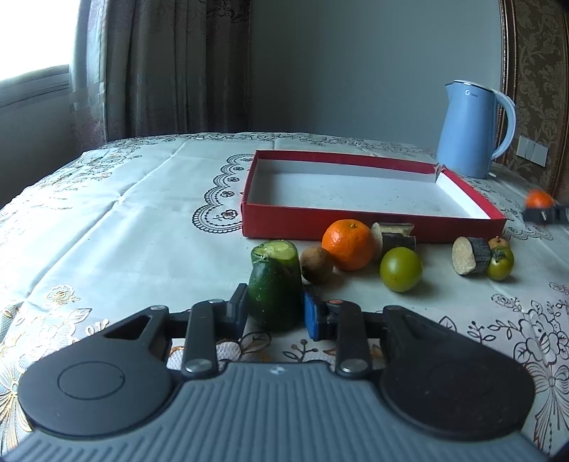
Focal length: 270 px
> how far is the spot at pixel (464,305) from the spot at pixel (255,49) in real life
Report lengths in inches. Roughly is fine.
55
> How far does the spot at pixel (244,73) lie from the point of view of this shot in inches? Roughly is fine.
47
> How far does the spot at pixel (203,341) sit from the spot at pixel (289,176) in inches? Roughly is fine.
13
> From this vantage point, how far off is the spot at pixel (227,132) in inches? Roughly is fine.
49
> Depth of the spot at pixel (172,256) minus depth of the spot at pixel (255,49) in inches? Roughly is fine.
-37
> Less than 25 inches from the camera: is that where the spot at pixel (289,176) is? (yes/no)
Yes
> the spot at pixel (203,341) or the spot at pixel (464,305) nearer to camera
spot at pixel (203,341)
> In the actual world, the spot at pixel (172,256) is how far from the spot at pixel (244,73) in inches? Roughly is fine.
51
